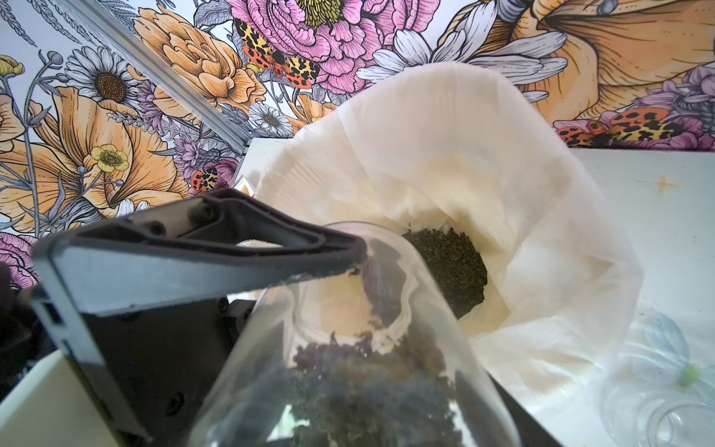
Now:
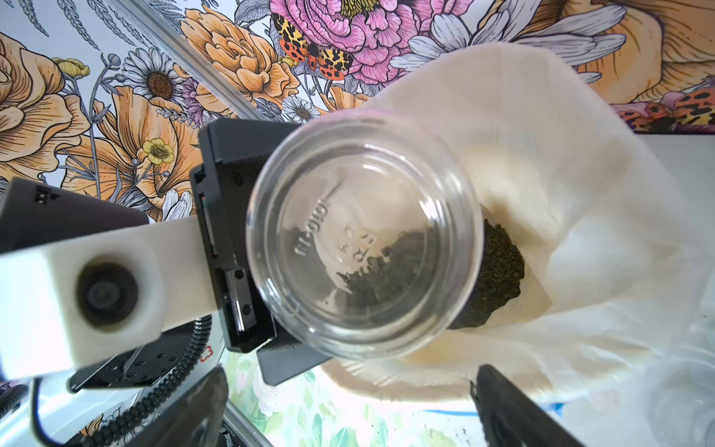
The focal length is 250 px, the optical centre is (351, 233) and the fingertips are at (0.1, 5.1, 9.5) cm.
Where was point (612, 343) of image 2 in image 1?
[560, 357]
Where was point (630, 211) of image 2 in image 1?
[571, 228]
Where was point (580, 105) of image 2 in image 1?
[526, 126]
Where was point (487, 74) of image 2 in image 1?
[442, 92]
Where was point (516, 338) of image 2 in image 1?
[478, 351]
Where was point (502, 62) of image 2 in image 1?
[456, 81]
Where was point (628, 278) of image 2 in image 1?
[573, 289]
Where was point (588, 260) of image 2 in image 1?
[539, 271]
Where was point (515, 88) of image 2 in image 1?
[469, 106]
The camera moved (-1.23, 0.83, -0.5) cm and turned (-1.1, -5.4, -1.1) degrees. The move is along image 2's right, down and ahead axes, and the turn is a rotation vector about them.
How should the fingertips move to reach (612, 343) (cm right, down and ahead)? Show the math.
Match in image 1: (560, 357)
Lens distortion: small
Corrected for the turn = (560, 357) rotated by (1.1, 5.4, 1.1) degrees = (598, 366)
Shift in y = 366 - 343 = 23 px
Pixels from centre = 366 - 233 = 133 px
Depth = (focal length × move down - pixels from centre × move ahead) / shift = (250 × 0.83 - 133 × (-0.5)) / 23 = (207.5 - (-66.5)) / 23 = 274 / 23 = 11.9 cm
Right of the camera ≈ 12.5 cm
Down from the camera ≈ 4.9 cm
From the fingertips = (right, down, depth) - fingertips = (12.5, 4.9, 11.9) - (0.1, 5.1, 9.5) = (12.4, -0.2, 2.4) cm
Between the fingers? no
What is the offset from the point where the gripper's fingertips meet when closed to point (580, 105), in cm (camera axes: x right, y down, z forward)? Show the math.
Match in image 1: (526, 126)
Lens distortion: small, but non-square pixels can throw off triangulation
Depth ≈ 16.7 cm
Right of the camera ≈ 15.3 cm
Down from the camera ≈ -8.0 cm
From the fingertips = (right, down, depth) - fingertips = (15.3, -8.0, 16.7) - (0.1, 5.1, 9.5) = (15.2, -13.1, 7.2) cm
Between the fingers? no
